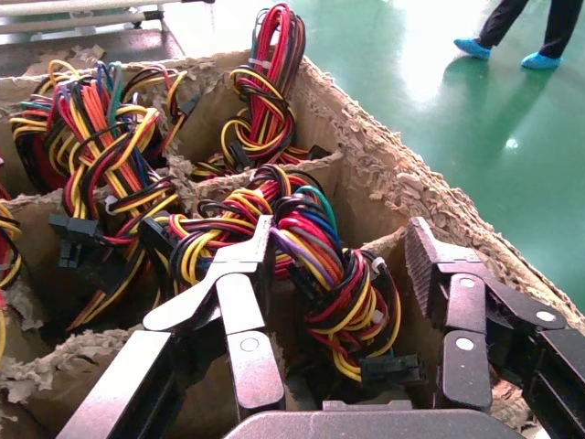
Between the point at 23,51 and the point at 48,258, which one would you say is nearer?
the point at 48,258

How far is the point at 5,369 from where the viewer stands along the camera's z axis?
0.140 metres

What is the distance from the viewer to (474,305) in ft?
0.336

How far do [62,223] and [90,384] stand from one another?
0.212 ft

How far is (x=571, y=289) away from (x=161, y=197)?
4.885ft

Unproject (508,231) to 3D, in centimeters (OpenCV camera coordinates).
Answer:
(80.1, 4.6, 142.8)

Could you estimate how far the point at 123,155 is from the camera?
6.76 inches

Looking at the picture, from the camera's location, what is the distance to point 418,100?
197.2cm

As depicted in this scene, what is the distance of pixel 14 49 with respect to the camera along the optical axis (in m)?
1.338

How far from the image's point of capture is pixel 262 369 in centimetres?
8.4

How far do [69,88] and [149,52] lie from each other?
1.388 m

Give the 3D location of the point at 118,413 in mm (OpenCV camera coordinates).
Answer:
(-32, 36, 75)

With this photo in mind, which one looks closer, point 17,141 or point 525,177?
point 17,141

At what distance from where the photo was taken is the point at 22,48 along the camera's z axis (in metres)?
1.342

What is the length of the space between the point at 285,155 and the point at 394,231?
0.348ft

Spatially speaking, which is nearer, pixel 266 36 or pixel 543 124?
pixel 266 36

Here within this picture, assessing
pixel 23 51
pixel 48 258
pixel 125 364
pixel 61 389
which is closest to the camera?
pixel 125 364

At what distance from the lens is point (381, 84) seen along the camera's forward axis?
205.1 centimetres

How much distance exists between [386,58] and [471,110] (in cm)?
60.5

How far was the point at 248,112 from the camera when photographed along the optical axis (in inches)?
11.22

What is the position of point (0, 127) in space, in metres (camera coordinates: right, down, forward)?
(-0.165, -0.052, 0.233)

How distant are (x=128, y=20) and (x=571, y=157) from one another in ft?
6.350

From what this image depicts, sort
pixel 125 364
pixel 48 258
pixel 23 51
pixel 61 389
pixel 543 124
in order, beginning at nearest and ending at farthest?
pixel 125 364
pixel 61 389
pixel 48 258
pixel 23 51
pixel 543 124
